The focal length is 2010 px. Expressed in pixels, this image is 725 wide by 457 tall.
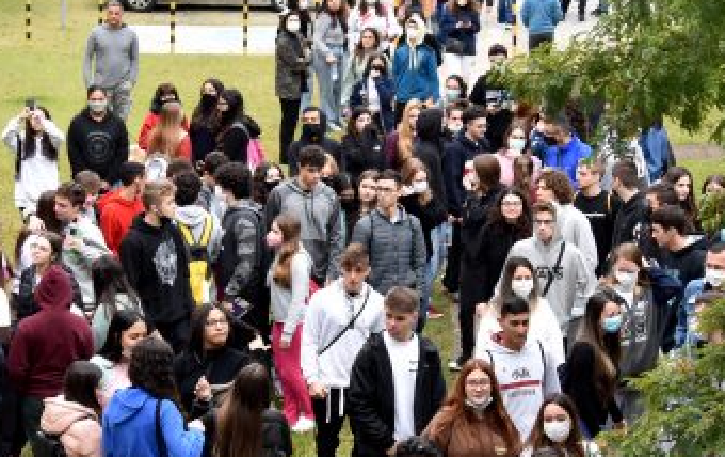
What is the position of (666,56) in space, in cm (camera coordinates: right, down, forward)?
(120, -68, 791)

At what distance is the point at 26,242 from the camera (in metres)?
12.5

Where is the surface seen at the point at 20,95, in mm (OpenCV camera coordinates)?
(-4536, -1766, 26531)

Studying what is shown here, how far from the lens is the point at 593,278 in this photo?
43.2ft

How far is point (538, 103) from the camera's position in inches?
348

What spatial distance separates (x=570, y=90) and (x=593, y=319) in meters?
3.16

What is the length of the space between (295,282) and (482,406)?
144 inches

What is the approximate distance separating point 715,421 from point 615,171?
6738 mm

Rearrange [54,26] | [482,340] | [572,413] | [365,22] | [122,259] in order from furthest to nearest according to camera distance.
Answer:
[54,26] > [365,22] > [122,259] > [482,340] > [572,413]

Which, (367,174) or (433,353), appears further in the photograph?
(367,174)

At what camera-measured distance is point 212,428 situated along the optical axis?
9973 millimetres

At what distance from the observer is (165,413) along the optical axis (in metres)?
9.69

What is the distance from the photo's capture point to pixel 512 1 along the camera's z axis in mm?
31854

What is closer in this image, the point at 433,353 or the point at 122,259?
the point at 433,353

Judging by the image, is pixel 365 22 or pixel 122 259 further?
pixel 365 22

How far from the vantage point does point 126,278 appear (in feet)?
41.7

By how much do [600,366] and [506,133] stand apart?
606 centimetres

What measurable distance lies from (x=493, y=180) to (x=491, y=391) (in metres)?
4.95

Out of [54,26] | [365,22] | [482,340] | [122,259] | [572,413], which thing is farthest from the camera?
[54,26]

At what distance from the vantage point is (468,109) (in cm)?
1698

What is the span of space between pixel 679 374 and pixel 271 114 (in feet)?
55.7

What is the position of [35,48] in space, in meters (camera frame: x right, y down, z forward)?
(-4.99, -2.75, 30.50)

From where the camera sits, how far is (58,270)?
11855 millimetres
